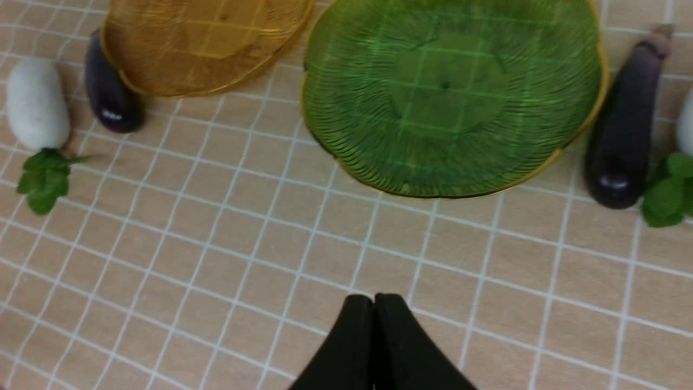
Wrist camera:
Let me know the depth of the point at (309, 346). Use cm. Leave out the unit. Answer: 38.7
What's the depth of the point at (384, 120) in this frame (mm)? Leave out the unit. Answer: 432
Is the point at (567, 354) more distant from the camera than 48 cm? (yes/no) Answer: No.
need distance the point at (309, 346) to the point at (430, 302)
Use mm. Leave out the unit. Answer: 101
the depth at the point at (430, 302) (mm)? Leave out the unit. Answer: 373
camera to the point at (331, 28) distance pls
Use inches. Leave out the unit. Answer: 17.6
